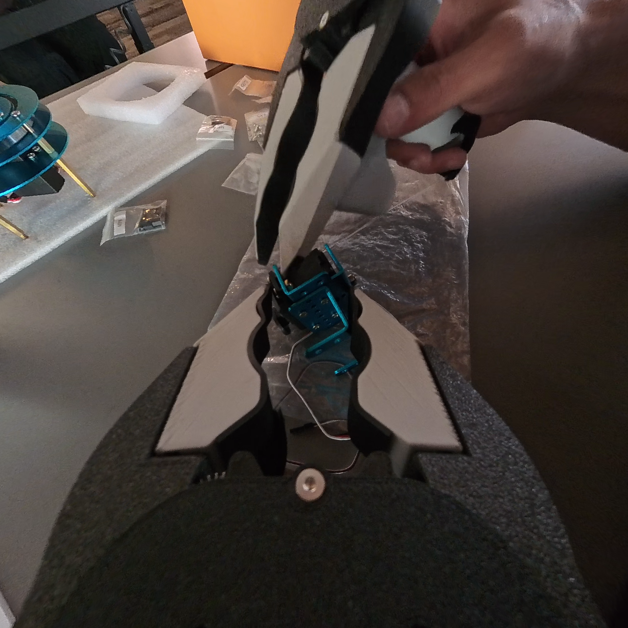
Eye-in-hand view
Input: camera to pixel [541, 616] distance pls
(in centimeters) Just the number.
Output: 3.8
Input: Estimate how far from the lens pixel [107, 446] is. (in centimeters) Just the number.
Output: 6.2
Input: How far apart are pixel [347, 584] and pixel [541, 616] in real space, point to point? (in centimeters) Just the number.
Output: 2.7
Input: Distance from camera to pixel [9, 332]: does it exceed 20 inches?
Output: no
